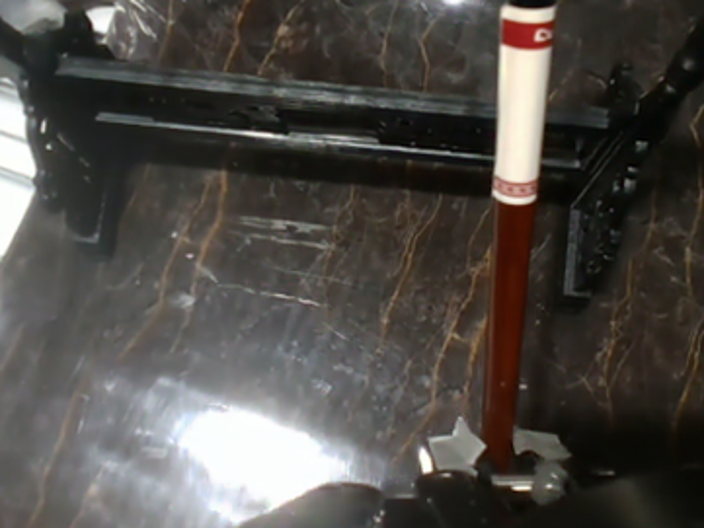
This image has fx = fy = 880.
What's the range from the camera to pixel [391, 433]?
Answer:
43.2 centimetres.
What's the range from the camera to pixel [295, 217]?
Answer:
45.8 centimetres.
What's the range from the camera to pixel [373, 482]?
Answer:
42.5 centimetres.
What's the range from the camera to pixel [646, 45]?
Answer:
47.4 centimetres.
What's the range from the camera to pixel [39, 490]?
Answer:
43.1 centimetres.
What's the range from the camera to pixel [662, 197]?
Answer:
45.4 centimetres.
